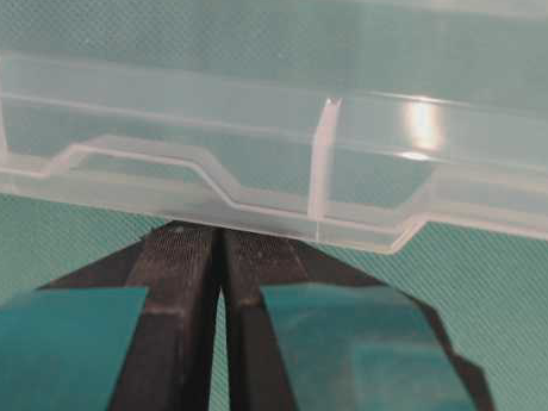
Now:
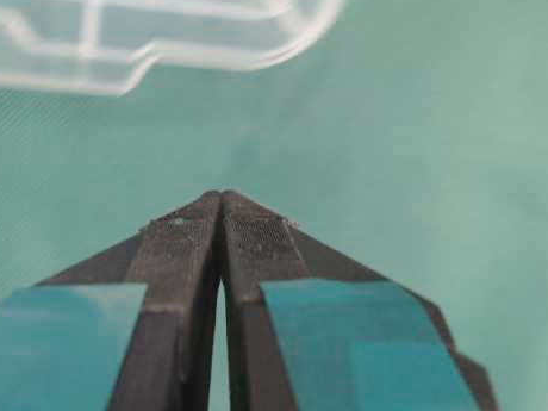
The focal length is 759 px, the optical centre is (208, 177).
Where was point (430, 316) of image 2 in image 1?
on the gripper
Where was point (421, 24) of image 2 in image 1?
out of view
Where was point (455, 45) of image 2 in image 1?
out of view
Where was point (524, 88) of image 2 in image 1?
out of view
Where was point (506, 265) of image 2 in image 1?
out of view
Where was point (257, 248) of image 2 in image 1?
on the gripper
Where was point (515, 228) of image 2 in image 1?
out of view
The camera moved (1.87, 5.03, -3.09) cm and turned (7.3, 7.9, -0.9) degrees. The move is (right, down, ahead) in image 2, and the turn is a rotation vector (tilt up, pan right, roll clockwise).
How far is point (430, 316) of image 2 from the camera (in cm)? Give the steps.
In image 1: it moves with the camera, so can't triangulate
Estimated depth ≈ 8.2 cm
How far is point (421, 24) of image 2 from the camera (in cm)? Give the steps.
In image 1: out of view, so can't triangulate
Estimated depth ≈ 23.4 cm
